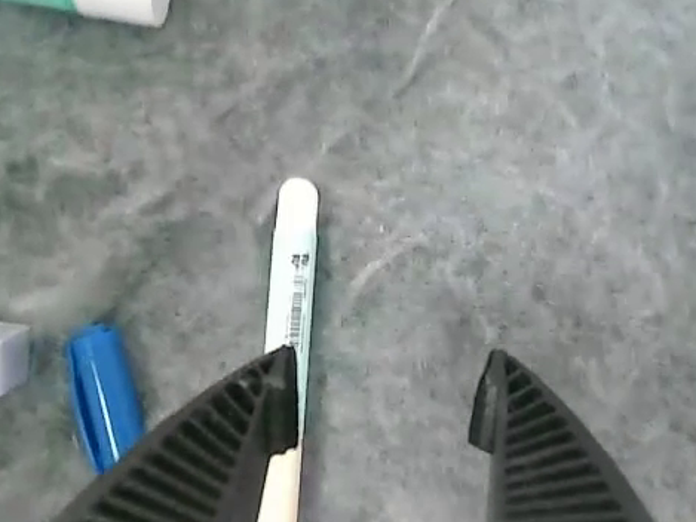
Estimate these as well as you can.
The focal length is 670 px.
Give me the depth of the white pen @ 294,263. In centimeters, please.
approx. 19.5 cm

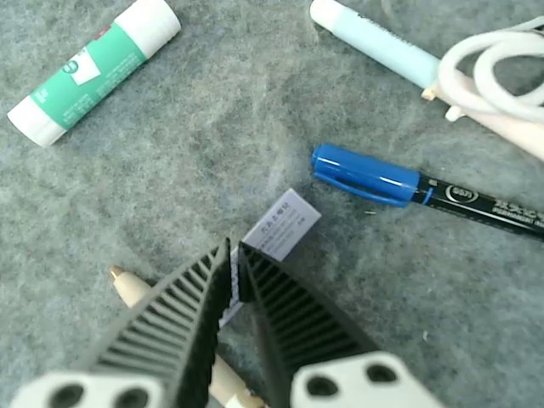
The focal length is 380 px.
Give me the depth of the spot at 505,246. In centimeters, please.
approx. 14.9 cm

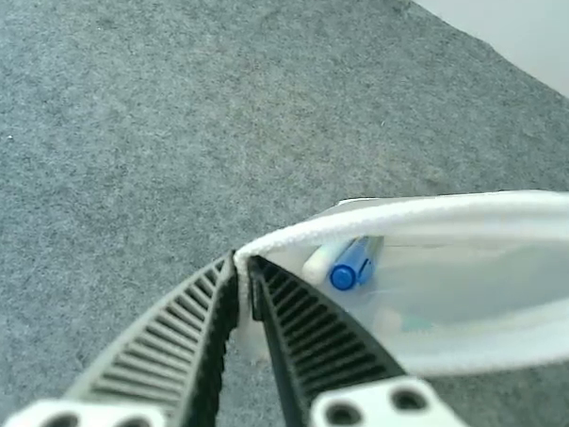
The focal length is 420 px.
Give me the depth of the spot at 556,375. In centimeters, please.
approx. 29.1 cm

